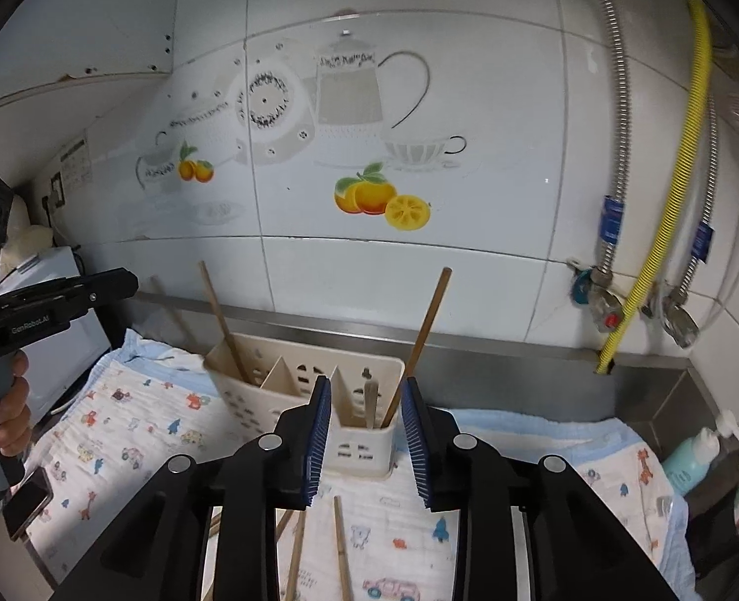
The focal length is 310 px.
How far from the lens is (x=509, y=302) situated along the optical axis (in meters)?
0.32

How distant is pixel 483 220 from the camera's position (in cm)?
28.4

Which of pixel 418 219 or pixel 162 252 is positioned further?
pixel 162 252

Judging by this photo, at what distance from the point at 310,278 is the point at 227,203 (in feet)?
0.48

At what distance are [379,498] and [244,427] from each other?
177 mm

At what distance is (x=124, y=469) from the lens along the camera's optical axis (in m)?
0.27

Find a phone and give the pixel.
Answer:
[25,505]

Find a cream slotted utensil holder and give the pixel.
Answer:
(290,389)

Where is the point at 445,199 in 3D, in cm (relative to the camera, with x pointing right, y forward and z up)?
(7.5, 28.4, 10.0)

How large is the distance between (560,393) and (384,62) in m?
0.44

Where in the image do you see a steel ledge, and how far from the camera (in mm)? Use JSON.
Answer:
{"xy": [512, 349], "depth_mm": 332}

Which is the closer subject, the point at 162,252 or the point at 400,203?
the point at 400,203

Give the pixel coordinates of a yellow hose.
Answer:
(656, 252)

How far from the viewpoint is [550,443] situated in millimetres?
323

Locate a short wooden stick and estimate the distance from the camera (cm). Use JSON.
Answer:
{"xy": [370, 403], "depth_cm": 30.7}

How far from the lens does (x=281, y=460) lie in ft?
0.24

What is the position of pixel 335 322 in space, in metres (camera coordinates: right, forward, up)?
(-0.043, 0.387, -0.028)

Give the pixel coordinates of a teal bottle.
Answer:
(693,458)

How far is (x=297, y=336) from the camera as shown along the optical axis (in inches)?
15.12

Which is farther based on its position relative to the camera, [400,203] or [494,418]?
[494,418]

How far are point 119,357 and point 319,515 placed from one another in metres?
0.51

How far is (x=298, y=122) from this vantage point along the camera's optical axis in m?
0.27

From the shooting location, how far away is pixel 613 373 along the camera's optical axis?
0.983 ft
